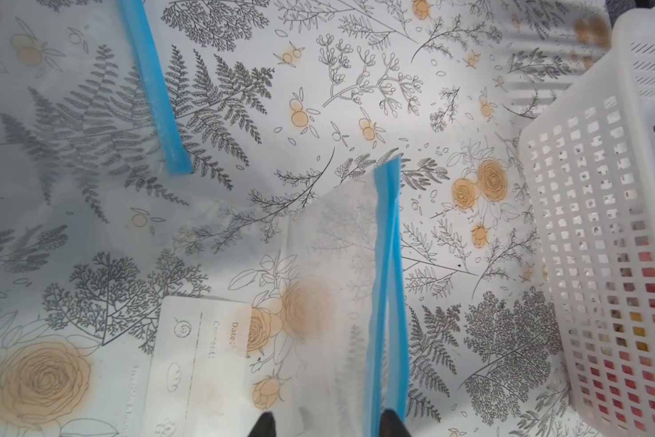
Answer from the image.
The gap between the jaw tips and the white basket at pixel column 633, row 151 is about 25.7 cm.
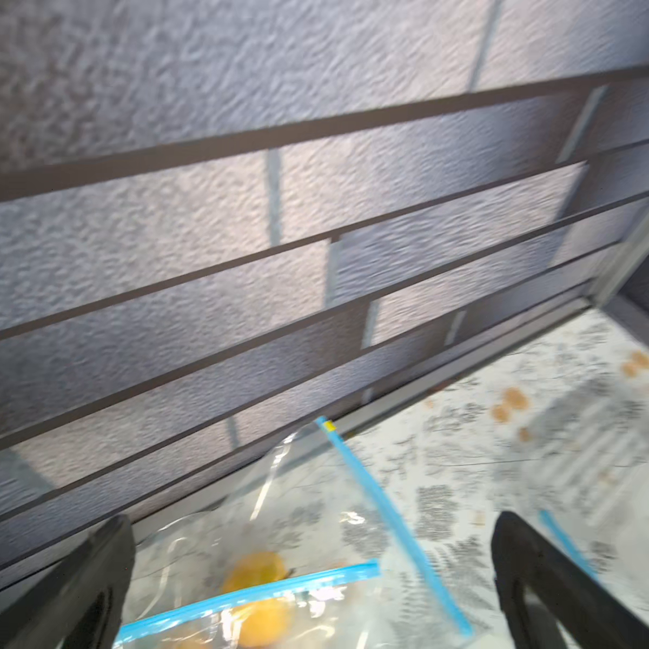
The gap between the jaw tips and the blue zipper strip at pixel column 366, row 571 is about 32.1 cm.
